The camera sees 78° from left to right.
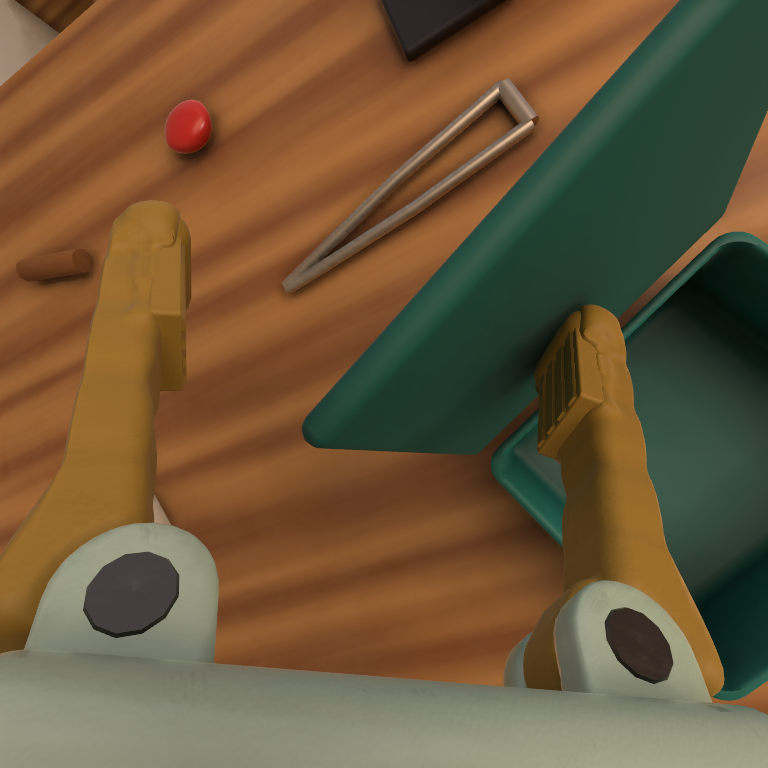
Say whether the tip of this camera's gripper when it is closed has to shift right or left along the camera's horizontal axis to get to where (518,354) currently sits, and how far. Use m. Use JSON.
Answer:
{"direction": "right", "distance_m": 0.038}

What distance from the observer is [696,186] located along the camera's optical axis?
0.126 m

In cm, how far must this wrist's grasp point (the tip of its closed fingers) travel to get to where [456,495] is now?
16.9

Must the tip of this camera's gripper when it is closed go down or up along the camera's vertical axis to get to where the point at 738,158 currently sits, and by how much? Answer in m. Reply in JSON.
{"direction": "up", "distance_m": 0.039}

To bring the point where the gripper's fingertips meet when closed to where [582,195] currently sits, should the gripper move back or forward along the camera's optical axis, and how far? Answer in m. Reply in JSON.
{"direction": "back", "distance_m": 0.047}

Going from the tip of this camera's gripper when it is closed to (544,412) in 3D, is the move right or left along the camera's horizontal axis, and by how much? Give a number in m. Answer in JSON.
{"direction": "right", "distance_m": 0.043}

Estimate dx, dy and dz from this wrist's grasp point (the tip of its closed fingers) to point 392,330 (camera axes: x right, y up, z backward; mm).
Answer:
(2, -13, 45)

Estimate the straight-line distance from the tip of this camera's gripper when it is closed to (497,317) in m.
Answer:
0.041

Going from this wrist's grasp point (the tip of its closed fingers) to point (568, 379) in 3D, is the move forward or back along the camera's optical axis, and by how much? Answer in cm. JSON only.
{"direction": "back", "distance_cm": 1.8}

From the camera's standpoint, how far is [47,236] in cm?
38.6

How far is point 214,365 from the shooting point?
0.329 metres

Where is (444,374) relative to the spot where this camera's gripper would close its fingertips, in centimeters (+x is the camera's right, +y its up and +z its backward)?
(1.4, -2.1, 2.6)

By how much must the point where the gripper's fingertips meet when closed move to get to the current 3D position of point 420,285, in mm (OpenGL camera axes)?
(22, 35, -149)

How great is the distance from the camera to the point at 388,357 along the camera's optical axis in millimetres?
89

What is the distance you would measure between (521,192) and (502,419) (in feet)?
0.357

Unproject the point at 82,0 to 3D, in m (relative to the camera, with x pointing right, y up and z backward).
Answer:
(-0.792, 1.008, -1.252)

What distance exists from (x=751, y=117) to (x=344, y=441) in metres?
0.124

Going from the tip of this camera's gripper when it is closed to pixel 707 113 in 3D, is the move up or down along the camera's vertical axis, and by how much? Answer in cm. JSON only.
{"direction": "up", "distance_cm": 3.1}

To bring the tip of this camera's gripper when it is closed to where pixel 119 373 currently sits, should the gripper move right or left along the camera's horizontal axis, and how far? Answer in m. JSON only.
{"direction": "left", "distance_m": 0.044}

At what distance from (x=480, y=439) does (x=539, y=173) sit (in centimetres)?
11.4
